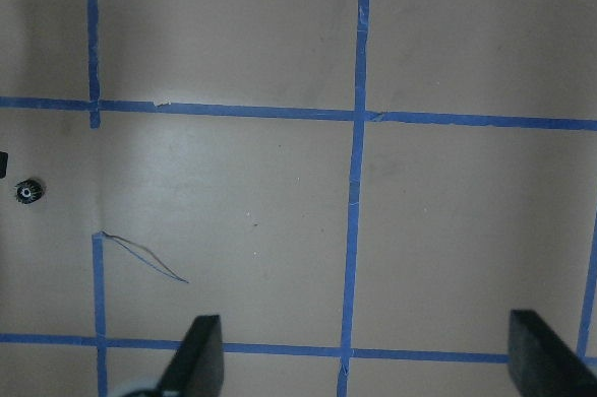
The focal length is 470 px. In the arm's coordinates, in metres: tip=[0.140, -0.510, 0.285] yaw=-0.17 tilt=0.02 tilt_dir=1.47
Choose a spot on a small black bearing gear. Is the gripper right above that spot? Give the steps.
Small black bearing gear: pixel (27, 189)
Going straight down, the gripper lands at: (341, 186)
Error right in the image ≈ -0.295 m
Error up in the image ≈ 0.007 m
Image right, in the arm's axes = (cos(yaw), sin(yaw)) = (cos(-0.17), sin(-0.17)) = (0.986, -0.169)
Image up, in the arm's axes = (-sin(yaw), cos(yaw)) = (0.169, 0.986)
Move = error right * image right + error up * image up = -0.295 * (0.986, -0.169) + 0.007 * (0.169, 0.986) = (-0.290, 0.057) m
Target = tip + move = (0.140, -0.510) + (-0.290, 0.057) = (-0.150, -0.453) m
Distance to move = sqrt((-0.290)^2 + 0.057^2) = 0.296 m
Lined up (within 0.02 m)? 0.296 >= 0.02, so no
